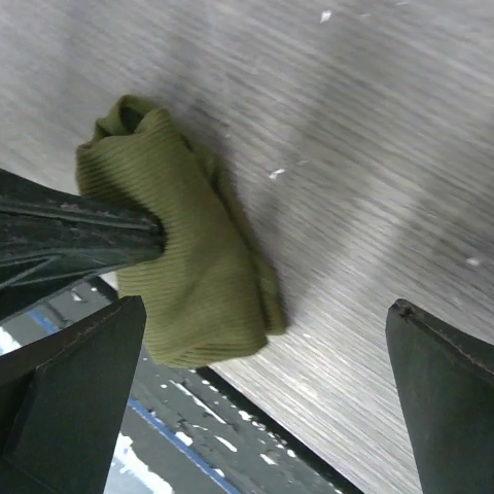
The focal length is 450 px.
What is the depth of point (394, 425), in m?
0.19
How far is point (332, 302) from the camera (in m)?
0.18
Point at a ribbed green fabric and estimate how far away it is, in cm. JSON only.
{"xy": [207, 288], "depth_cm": 17.7}
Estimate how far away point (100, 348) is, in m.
0.11
